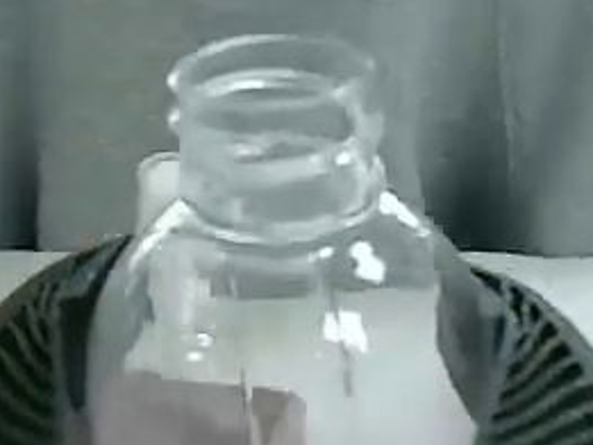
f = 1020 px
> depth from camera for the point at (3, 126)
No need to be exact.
Close to 53 cm.
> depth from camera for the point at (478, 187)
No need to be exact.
Close to 56 cm.
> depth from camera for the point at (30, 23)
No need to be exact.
Close to 48 cm.
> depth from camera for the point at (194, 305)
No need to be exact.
Close to 11 cm.
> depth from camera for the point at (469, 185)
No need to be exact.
Close to 56 cm.
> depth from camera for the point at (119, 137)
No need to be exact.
Close to 52 cm.
